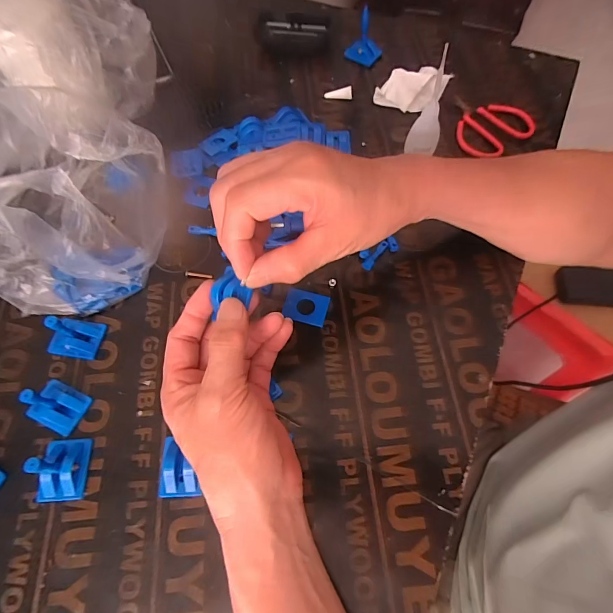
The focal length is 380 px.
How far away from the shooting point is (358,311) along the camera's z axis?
1.182ft

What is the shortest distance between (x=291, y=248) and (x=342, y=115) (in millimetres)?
309

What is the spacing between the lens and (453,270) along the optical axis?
37.9cm

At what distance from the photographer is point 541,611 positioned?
287 millimetres

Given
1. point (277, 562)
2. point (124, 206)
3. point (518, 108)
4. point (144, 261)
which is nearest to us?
point (277, 562)

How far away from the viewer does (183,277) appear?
379mm

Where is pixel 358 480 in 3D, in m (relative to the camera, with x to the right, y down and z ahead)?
(0.041, 0.136, 0.294)

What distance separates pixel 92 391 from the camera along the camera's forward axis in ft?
1.081

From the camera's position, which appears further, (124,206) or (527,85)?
(527,85)

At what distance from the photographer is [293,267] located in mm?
250

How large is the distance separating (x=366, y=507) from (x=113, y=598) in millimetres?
189

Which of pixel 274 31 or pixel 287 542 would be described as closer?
pixel 287 542

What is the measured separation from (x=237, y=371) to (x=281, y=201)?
0.355 ft

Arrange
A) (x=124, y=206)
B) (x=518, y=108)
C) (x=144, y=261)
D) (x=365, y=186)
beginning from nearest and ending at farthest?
1. (x=365, y=186)
2. (x=144, y=261)
3. (x=124, y=206)
4. (x=518, y=108)

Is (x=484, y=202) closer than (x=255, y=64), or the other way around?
(x=484, y=202)

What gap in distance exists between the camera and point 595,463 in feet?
0.976

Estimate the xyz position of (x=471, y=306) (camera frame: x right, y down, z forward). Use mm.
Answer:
(158, 0, 359)

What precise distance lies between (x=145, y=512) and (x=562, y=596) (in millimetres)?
318

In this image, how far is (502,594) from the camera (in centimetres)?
31.6

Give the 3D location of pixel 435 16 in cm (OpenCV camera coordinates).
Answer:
(54.5, -122.4, 159.3)

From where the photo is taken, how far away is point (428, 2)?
1526 millimetres

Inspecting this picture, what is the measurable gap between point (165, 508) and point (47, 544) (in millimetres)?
88

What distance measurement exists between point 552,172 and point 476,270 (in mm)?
106
